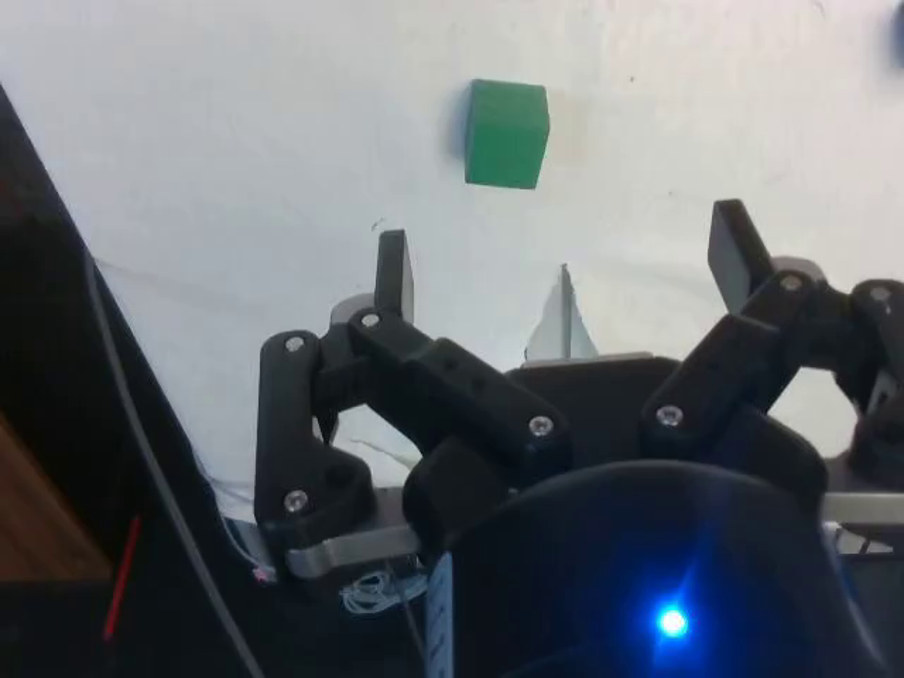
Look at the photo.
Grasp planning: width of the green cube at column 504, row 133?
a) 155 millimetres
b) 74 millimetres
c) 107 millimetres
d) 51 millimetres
d
